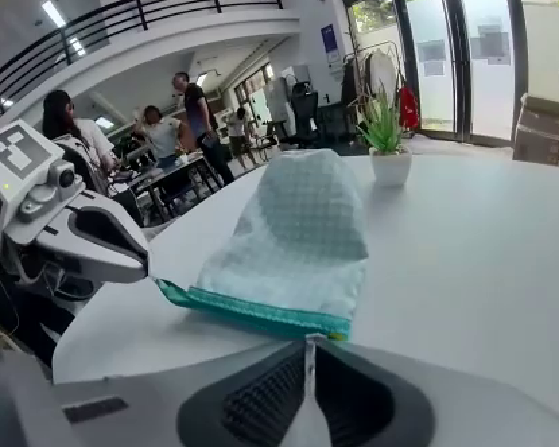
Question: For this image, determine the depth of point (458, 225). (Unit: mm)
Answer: About 146mm.

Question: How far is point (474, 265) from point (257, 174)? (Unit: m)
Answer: Approximately 0.454m.

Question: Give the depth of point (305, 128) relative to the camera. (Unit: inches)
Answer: The camera is 105.1in from point (305, 128).

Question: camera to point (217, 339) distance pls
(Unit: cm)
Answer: Roughly 13.7cm from the viewpoint.

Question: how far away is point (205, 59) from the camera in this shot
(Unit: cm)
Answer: Looks like 347.9cm.

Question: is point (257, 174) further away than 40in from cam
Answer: no

